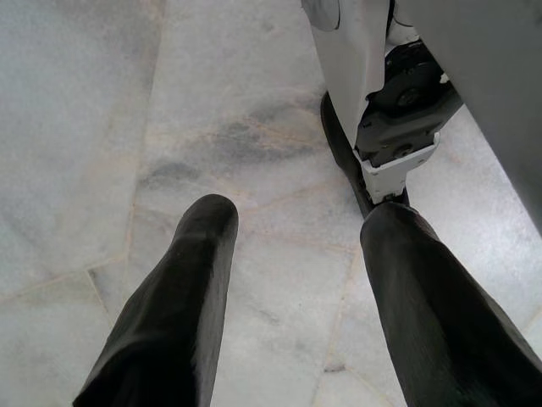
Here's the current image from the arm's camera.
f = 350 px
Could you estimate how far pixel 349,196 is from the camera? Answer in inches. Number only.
18.9
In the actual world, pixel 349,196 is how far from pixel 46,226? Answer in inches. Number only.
17.4
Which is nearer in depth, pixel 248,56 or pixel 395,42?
pixel 395,42
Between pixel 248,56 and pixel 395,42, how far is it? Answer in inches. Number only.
11.5
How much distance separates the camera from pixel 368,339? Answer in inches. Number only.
20.4
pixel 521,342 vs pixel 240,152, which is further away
pixel 240,152
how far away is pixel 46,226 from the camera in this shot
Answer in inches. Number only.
19.8
